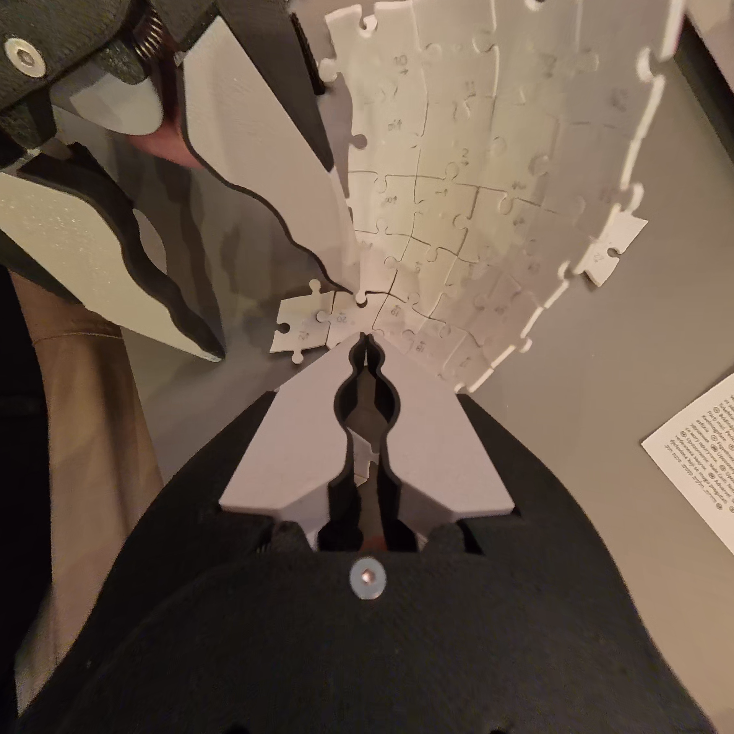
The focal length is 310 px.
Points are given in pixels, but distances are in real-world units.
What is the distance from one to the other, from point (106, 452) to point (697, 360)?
298 millimetres

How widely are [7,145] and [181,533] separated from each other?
4.40 inches

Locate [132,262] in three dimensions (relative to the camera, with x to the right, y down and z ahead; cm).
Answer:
(-8.0, -3.6, 10.4)

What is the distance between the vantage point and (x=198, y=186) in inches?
6.65

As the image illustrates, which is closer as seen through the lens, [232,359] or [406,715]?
[406,715]

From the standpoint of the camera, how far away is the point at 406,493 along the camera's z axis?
69 mm

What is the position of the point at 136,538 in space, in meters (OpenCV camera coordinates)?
(-0.044, 0.032, 0.058)

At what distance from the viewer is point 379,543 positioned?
145 millimetres

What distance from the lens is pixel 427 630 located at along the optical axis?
0.04 metres

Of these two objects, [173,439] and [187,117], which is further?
[173,439]

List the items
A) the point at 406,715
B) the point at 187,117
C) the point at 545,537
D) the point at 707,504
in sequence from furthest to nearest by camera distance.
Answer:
the point at 707,504 → the point at 187,117 → the point at 545,537 → the point at 406,715

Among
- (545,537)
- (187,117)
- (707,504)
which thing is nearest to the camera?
(545,537)

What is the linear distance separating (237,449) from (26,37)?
9.6 cm

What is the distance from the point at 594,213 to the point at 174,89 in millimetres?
130

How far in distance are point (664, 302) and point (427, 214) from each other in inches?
4.98

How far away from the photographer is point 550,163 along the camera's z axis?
9.2cm

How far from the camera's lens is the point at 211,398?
0.16 m

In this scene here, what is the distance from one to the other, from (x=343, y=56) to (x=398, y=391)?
12.0 cm

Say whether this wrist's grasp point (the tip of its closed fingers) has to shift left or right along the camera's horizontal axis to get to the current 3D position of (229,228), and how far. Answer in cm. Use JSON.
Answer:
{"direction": "left", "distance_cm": 7.4}

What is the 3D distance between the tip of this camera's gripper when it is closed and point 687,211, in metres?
0.17

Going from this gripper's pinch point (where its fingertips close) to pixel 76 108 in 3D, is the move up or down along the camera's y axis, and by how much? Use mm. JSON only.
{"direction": "up", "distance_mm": 58}

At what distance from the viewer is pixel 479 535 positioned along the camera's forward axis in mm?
60

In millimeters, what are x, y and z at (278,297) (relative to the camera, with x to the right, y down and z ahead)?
(-46, -36, 161)

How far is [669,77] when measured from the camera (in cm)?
16.3

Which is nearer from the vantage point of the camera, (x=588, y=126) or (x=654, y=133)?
(x=588, y=126)

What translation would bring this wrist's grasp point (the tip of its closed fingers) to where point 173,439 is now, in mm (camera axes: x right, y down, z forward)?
(-98, 51, 3)

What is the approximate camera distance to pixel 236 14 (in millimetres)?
70
